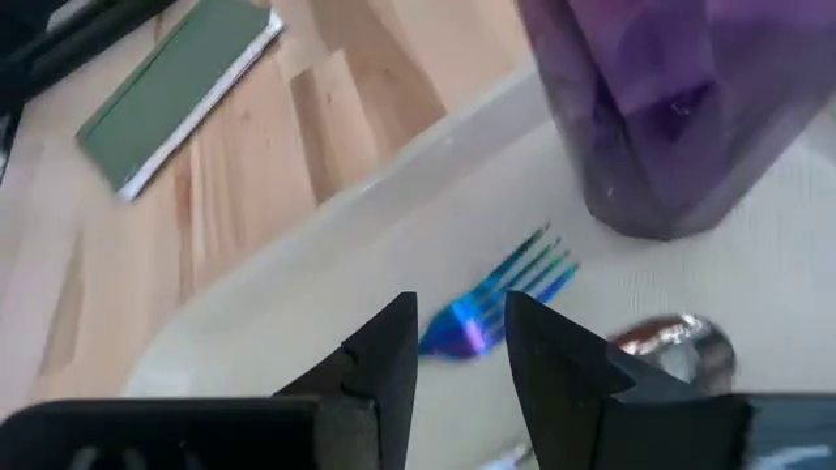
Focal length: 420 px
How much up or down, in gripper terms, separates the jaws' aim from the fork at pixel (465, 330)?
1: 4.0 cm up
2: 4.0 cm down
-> 2
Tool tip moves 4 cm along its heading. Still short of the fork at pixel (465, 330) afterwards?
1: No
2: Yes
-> 2
